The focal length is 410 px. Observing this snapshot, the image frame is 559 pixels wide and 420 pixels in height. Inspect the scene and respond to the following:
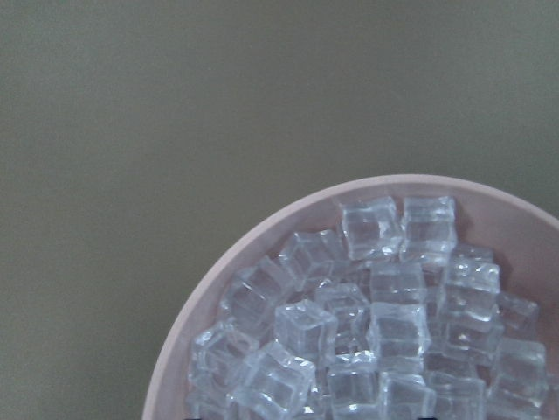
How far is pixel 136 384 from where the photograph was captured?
229 millimetres

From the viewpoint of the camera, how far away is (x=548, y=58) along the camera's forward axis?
27.5 centimetres

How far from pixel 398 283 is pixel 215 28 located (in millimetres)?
198

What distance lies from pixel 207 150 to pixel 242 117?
0.03 metres

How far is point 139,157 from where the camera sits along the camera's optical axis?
0.25 meters

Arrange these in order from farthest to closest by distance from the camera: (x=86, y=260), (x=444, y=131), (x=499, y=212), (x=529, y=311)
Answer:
1. (x=444, y=131)
2. (x=86, y=260)
3. (x=529, y=311)
4. (x=499, y=212)

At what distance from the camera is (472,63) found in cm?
27.1

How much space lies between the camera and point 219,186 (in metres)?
0.25

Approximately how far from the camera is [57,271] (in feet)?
0.77

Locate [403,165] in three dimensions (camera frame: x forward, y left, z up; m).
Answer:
(0.257, -0.078, 0.029)

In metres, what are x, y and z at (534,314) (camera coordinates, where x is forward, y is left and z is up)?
(0.189, -0.118, -0.048)

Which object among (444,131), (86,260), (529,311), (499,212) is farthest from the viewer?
(444,131)

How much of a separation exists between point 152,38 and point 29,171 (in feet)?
0.37

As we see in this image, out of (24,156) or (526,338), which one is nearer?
(526,338)

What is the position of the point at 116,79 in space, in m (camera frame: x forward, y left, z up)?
(0.255, 0.102, 0.084)

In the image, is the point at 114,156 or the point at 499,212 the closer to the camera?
the point at 499,212

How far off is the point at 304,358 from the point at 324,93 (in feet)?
0.54

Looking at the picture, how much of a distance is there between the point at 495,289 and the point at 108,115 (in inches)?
9.16

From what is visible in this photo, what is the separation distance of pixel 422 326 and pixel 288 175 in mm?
119

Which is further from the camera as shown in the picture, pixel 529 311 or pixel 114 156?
pixel 114 156

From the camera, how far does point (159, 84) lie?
10.08 inches

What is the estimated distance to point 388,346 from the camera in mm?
174

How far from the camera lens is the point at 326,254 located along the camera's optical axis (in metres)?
0.18
